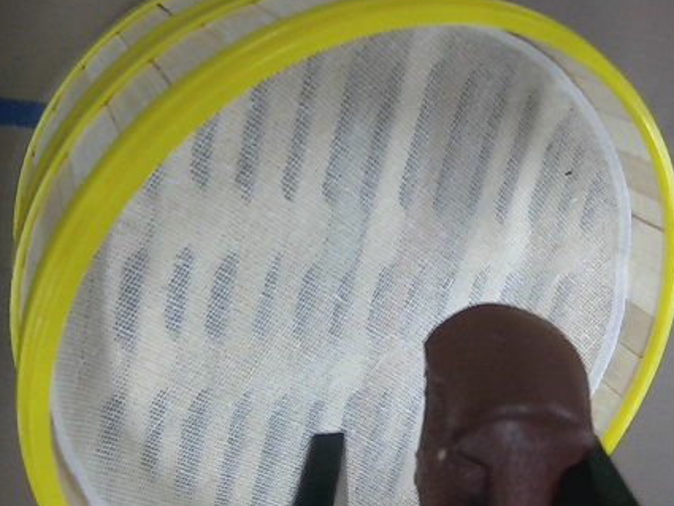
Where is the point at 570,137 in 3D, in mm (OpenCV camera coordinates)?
(84, -42, 260)

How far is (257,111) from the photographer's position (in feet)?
0.733

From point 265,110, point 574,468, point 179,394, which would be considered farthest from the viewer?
point 179,394

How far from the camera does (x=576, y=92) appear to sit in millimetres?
252

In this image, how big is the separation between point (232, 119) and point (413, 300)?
98 mm

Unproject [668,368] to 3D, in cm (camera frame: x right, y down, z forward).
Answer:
(22.2, 7.8, 48.4)

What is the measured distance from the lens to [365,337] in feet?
0.903

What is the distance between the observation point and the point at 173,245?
232 mm

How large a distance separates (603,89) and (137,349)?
17.5cm

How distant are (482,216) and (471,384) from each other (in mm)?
130

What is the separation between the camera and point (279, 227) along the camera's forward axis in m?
0.245

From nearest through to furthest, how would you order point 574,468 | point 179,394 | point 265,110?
1. point 574,468
2. point 265,110
3. point 179,394

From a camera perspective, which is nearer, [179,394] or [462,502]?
[462,502]

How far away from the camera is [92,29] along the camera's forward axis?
276 millimetres

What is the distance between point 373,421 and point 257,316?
0.229 feet

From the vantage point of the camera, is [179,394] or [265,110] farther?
[179,394]

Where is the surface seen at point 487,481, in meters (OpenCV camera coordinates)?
(0.028, 0.043, 0.140)

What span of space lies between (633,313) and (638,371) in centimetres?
2.3

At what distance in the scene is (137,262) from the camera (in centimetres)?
22.9

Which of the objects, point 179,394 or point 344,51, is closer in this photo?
point 344,51

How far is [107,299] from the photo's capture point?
0.751 feet

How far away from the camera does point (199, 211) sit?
231 millimetres

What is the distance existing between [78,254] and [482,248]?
0.473 feet
